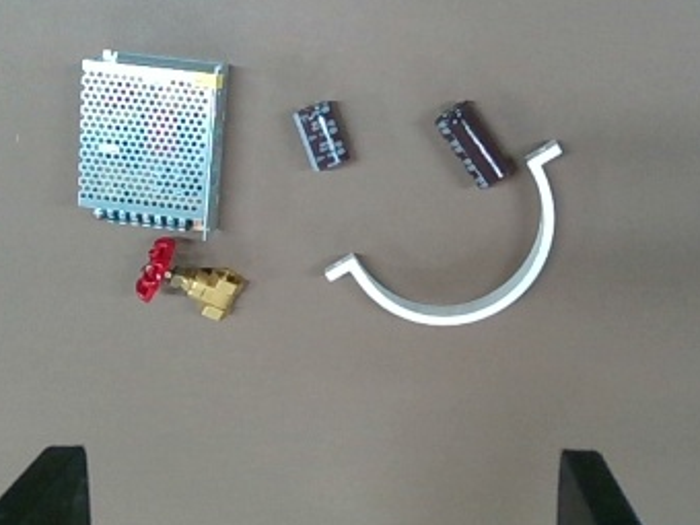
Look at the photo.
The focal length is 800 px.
> Determine the lateral and vertical displacement of the end effector required to align it with the dark brown cylindrical capacitor located at (460, 122) in the gripper's frame. (Unit: mm) Roughly is fine.
right: 73, up: 76
> How far to go forward till I'm level with the dark brown cylindrical capacitor located at (460, 122) (mm)? Roughly is fine. Leave out the unit.
425
